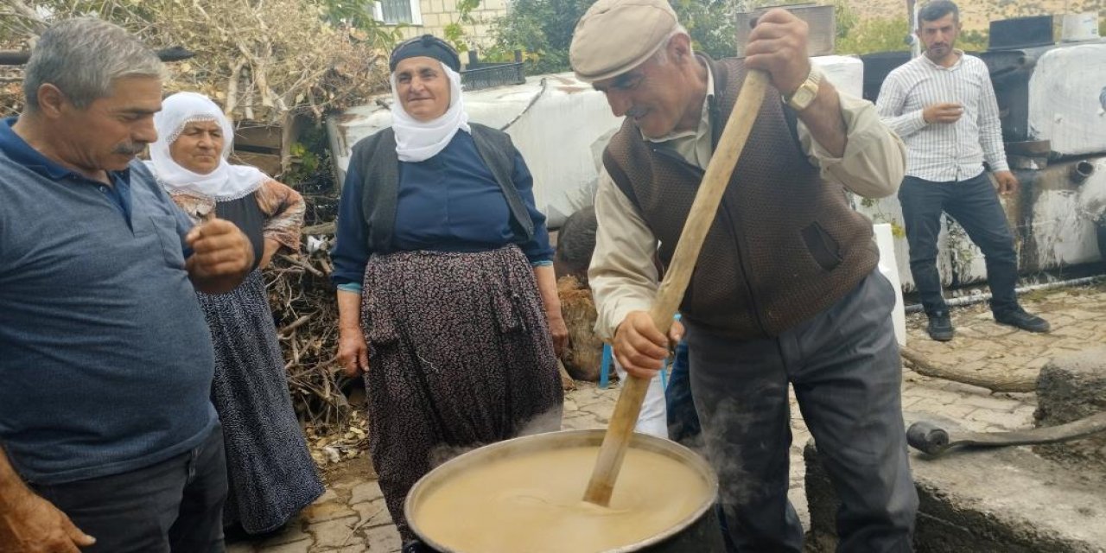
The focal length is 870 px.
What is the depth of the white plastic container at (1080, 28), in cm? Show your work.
Edge pixels: (1060, 27), (1099, 27)
Real size: about 36.9 cm
Size in the image = 1099 - 1060 = 39 px
Distance = focal length * real size / size in the image = 870 * 36.9 / 39 = 823.2 cm
